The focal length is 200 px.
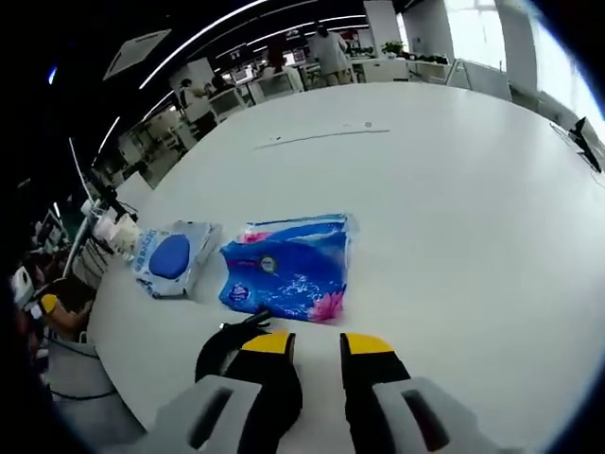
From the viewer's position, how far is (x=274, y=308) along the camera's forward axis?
0.552ft

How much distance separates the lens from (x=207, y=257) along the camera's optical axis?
9.27 inches

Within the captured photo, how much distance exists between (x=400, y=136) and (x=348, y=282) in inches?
11.11

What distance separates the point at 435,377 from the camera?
0.325ft

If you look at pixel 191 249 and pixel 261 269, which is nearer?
pixel 261 269

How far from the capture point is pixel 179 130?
275.1cm

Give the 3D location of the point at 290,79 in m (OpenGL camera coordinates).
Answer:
(-0.263, 1.966, -1.904)

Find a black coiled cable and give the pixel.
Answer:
[228,342]

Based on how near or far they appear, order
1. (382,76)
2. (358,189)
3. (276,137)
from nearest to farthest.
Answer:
(358,189), (276,137), (382,76)

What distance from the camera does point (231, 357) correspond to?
0.448ft

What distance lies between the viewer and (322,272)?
172 mm

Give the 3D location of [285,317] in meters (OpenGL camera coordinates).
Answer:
(-0.022, -0.069, -0.163)

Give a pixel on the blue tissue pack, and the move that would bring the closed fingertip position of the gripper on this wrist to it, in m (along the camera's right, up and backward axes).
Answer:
[288,270], offset (-0.033, 0.025, -0.056)

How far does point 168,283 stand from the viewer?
0.721ft

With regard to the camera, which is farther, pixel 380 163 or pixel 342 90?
pixel 342 90

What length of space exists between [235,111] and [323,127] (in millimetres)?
2614

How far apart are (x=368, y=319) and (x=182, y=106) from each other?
11.553 ft

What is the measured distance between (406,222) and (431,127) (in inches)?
10.75

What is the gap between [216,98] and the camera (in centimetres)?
199.0

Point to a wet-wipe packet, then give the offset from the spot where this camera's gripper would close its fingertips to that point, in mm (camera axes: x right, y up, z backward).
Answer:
(170, 258), offset (-222, 24, -115)
